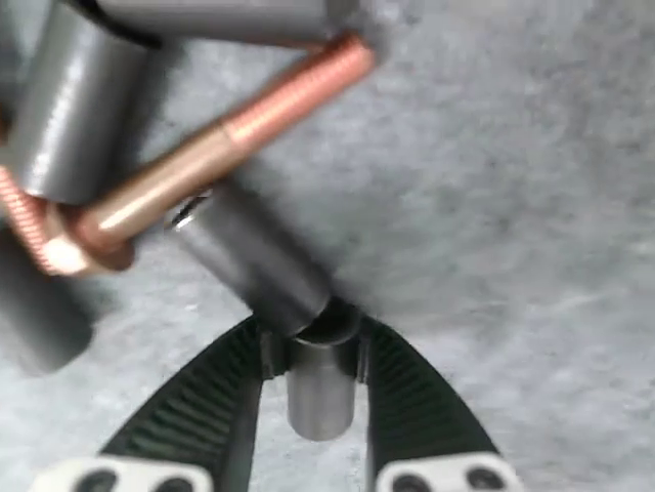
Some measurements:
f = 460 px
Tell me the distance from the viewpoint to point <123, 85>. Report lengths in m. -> 0.086 m
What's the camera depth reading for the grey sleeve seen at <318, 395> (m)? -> 0.116 m
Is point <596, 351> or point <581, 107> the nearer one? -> Point <581, 107>
